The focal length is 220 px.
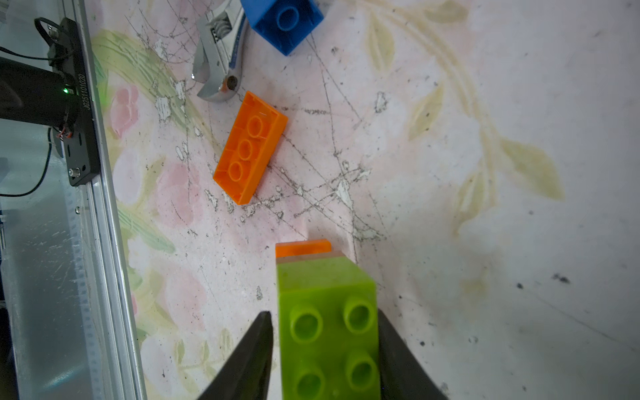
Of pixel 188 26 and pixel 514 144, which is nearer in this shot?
pixel 514 144

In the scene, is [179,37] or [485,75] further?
[179,37]

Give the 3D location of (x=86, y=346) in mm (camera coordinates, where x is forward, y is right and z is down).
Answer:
(318, -327, 199)

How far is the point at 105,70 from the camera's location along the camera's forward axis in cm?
26.3

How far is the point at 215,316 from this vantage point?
190mm

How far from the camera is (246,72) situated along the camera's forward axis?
0.530 feet

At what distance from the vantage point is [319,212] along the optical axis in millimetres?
139

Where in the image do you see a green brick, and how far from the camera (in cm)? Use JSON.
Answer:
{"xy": [329, 329], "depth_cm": 6.9}

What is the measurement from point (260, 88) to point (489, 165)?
14.1 cm

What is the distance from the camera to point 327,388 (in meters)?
0.069

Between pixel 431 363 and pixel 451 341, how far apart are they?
1.5cm

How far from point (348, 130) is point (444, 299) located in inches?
3.72

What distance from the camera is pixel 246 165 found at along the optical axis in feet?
0.502

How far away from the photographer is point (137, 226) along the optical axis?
0.245 m

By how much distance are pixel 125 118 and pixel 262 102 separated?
0.209 m

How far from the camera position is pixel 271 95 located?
15.2 cm

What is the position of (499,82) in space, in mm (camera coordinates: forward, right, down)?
(95, 78, -45)

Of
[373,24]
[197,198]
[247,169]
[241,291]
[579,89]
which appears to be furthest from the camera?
[197,198]
